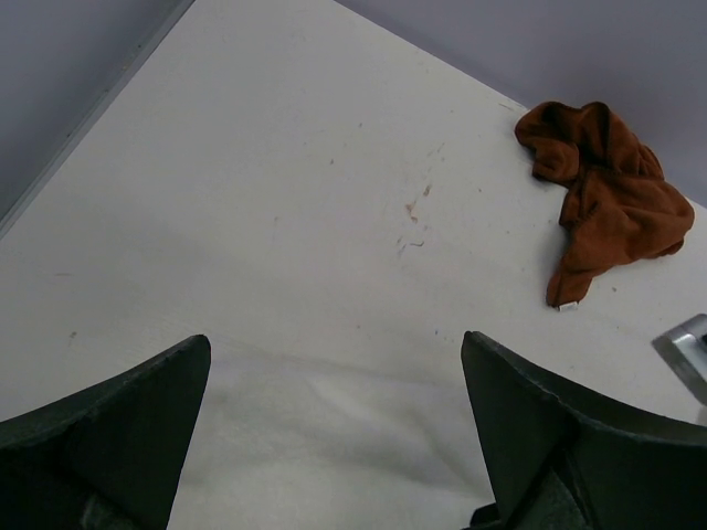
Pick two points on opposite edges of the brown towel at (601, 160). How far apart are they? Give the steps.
True size ≈ 19.4 cm
Endpoints: (591, 103), (621, 264)
Size in the image = sqrt((621 - 591)^2 + (264 - 103)^2) = 164 px
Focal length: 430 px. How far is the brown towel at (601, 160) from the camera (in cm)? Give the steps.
Distance = focal length * true size / size in the image = 430 * 19.4 / 164 = 50.9 cm
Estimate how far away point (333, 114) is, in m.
0.46
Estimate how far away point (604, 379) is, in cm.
45.5
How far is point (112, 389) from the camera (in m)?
0.10
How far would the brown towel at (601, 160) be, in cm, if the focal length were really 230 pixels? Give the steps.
Distance = focal length * true size / size in the image = 230 * 19.4 / 164 = 27.2 cm
